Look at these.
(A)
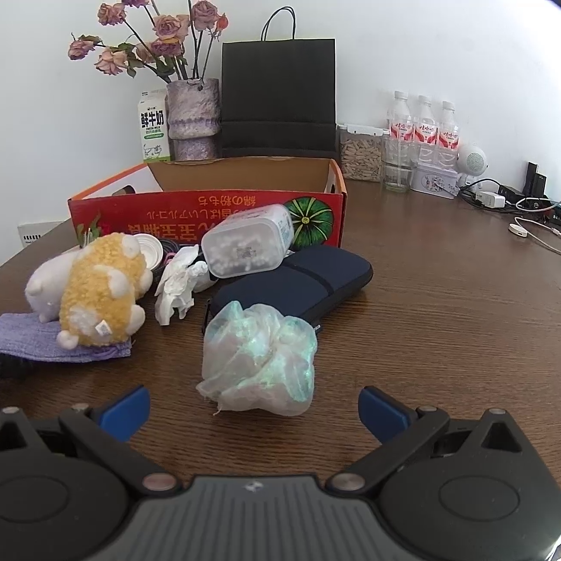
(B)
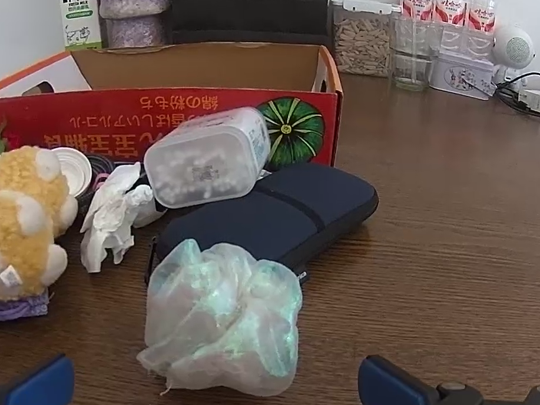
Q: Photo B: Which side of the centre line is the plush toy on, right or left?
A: left
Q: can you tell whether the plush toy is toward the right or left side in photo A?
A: left
